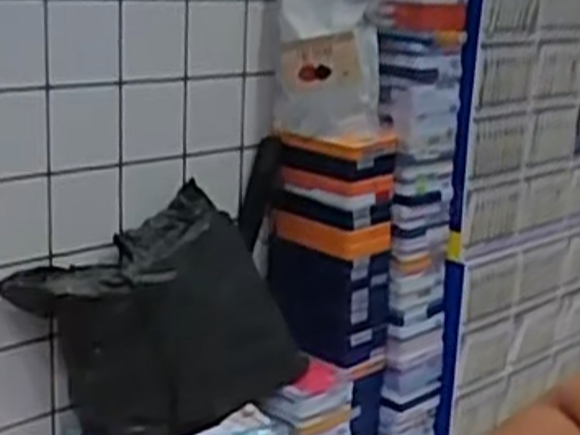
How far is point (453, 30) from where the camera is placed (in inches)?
58.17

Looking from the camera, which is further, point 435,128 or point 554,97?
point 554,97

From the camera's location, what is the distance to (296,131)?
4.796 feet

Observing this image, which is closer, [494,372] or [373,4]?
[373,4]

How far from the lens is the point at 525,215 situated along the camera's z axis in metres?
1.660

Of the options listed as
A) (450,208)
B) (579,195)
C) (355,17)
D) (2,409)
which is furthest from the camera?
(579,195)

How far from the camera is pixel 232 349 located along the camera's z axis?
1.396 metres

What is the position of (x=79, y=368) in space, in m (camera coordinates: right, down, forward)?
(-0.257, 0.184, 1.252)

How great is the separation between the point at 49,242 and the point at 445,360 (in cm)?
63.2

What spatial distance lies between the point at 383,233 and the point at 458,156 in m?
0.164

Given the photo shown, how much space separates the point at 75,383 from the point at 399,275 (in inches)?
19.65

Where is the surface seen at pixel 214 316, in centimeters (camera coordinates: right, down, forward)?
(-9.9, 13.1, 135.3)

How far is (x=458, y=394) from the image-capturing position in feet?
5.270

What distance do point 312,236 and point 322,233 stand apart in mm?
16

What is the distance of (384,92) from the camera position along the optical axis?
4.603 ft

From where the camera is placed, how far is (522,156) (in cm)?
162.7

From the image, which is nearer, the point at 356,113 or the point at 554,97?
the point at 356,113

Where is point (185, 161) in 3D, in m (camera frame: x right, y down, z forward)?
(-0.144, -0.078, 1.413)

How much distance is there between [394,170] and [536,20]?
0.362 metres

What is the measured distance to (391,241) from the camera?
57.94 inches

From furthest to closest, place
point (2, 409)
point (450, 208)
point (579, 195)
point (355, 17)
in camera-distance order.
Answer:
point (579, 195) > point (450, 208) > point (355, 17) > point (2, 409)

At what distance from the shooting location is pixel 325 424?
1407 millimetres

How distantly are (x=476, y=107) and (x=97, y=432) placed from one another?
69.8cm
